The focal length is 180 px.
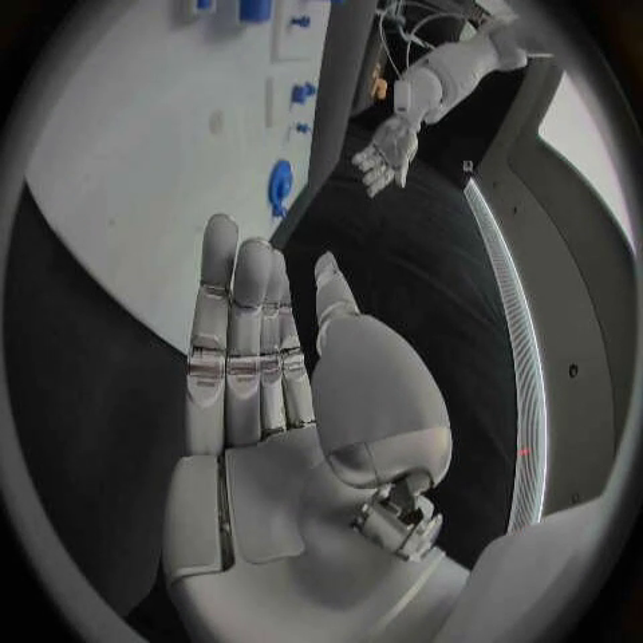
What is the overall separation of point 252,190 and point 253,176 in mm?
17

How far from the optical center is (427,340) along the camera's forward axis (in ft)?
2.66

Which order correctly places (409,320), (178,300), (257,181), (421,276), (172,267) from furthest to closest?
(421,276) > (409,320) > (257,181) > (178,300) > (172,267)

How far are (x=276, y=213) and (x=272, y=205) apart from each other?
1.6 centimetres

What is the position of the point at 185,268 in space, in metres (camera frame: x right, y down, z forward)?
(-0.122, -0.039, 0.140)

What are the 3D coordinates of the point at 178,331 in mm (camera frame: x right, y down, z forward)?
(-146, 9, 159)

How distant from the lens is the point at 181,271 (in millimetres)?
135

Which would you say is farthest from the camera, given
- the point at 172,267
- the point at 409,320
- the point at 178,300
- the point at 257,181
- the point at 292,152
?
the point at 409,320

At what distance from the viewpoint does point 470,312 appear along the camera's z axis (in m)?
0.97

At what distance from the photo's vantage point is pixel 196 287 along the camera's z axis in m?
0.17

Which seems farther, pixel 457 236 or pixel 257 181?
pixel 457 236

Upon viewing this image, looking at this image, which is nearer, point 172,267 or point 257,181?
point 172,267

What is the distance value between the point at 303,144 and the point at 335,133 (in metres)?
0.29

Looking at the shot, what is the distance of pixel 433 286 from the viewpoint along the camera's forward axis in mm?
1020

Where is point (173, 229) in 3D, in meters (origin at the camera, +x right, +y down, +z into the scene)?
(-0.112, -0.057, 0.108)

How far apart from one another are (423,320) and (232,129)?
3.374 feet

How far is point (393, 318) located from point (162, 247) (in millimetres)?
894

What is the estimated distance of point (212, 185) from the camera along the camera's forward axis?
132 mm

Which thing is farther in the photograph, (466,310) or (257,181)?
(466,310)

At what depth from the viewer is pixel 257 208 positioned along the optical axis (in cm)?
24.1

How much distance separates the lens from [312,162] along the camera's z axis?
408 millimetres

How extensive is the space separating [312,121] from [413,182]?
1793 millimetres

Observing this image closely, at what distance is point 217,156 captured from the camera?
0.399 feet
